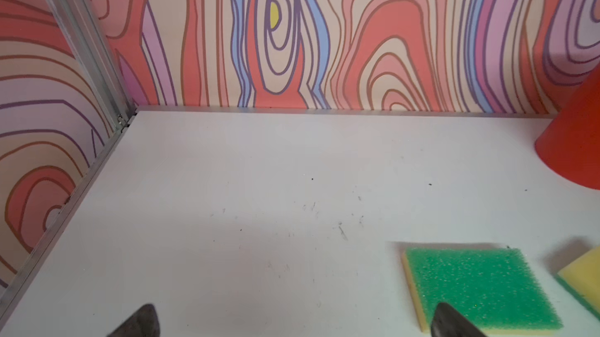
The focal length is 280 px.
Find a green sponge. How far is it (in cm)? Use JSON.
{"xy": [486, 282], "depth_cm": 25.4}
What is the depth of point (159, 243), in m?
0.300
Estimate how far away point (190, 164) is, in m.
0.380
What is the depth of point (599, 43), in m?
0.427
